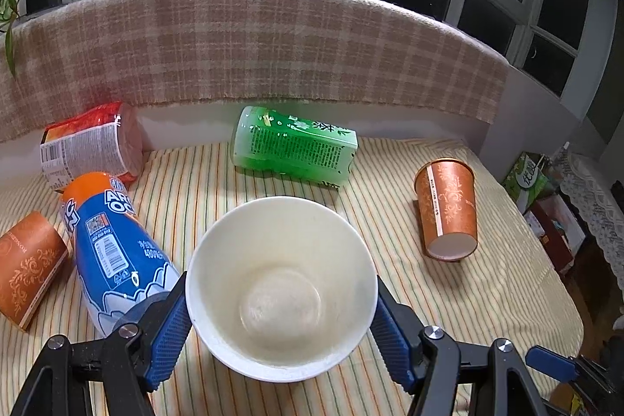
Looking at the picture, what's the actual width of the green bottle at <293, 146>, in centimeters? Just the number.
5.7
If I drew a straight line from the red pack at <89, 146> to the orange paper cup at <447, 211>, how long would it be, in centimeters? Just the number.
32.8
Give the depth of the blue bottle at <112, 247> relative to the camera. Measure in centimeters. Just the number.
13.4
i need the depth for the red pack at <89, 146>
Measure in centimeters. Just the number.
19.4
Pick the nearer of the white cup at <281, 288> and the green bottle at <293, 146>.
white cup
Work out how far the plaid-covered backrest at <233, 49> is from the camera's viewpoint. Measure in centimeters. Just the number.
22.9
